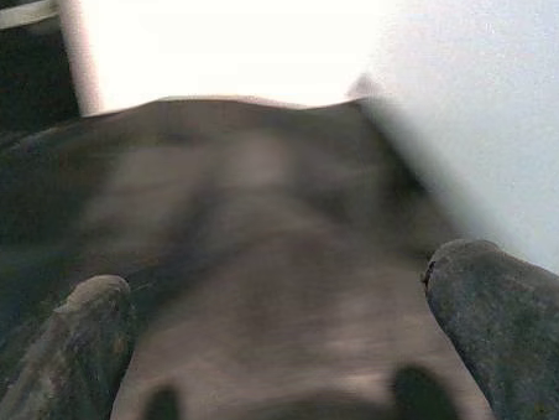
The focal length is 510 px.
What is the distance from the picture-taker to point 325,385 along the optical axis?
0.15m

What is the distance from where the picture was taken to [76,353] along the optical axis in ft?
0.23

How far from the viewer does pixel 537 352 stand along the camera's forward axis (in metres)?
0.07

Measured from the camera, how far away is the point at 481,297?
89 mm

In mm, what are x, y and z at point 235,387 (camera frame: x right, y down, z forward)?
(-14, 54, 151)

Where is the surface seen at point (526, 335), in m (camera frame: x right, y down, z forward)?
(0.036, 0.019, 0.076)

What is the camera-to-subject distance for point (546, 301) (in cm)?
7.6

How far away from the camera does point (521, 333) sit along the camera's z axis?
0.256ft

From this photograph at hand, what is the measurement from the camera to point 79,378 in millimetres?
72

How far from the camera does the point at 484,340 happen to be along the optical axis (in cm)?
8.8

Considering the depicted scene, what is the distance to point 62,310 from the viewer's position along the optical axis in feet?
0.26
